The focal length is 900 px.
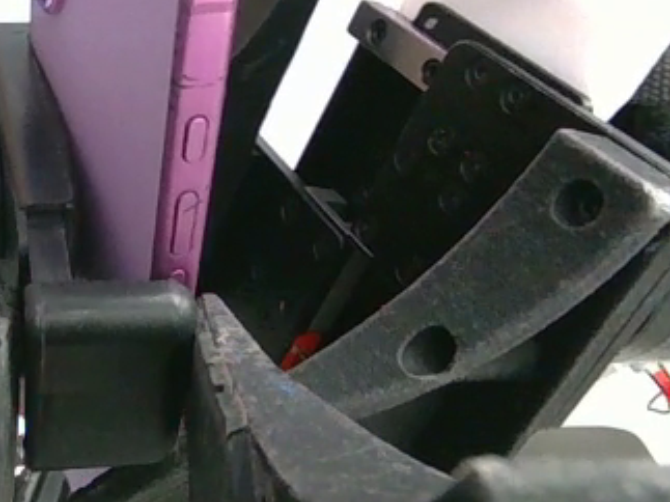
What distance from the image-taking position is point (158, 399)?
12.5 centimetres

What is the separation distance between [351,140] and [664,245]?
0.088 m

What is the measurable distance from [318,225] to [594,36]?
0.221 ft

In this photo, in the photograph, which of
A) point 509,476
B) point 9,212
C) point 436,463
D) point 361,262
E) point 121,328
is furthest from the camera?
point 361,262

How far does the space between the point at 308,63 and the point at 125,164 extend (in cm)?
57.4

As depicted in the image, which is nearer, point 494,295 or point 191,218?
point 191,218

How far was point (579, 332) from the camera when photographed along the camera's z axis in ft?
0.522

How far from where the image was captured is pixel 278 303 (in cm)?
21.4

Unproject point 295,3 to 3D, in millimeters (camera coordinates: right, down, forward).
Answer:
(-9, -58, 211)

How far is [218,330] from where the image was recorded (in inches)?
4.70

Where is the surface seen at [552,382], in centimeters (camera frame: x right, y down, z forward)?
(3.4, 2.2, 16.2)

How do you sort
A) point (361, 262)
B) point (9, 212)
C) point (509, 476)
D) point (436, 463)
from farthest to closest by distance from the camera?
point (361, 262)
point (436, 463)
point (9, 212)
point (509, 476)

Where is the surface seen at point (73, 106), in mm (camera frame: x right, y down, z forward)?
(-42, -23, 140)

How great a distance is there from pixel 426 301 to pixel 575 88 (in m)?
0.055

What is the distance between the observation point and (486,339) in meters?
0.152

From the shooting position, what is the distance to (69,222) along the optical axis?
13.7 centimetres

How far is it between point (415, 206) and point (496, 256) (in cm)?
4.1

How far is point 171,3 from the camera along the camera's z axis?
10.5 cm

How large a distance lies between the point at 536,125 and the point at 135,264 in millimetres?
84

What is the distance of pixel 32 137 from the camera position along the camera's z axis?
0.474ft

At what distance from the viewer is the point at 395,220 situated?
197mm

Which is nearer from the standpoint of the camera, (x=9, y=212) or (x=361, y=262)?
(x=9, y=212)
